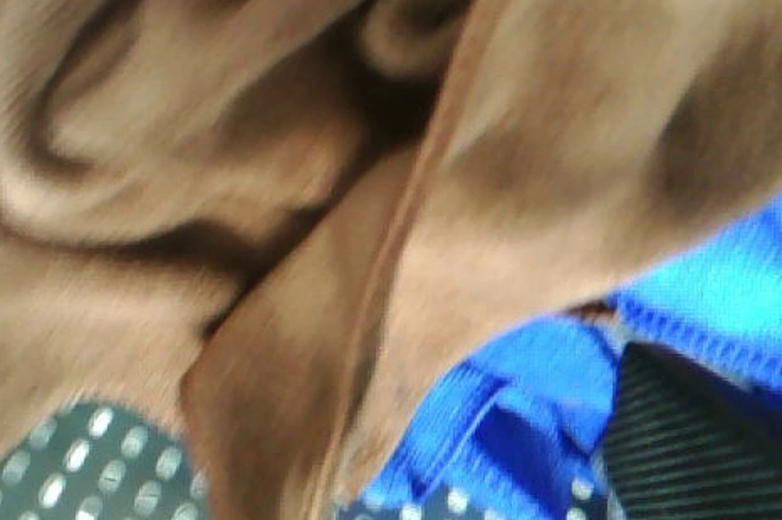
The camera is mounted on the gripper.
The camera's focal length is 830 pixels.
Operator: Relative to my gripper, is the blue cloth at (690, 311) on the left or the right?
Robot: I'm going with right.
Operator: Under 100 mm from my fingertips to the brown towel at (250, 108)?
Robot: yes
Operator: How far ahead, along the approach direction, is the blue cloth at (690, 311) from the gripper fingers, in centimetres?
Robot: 4 cm from the fingertips.
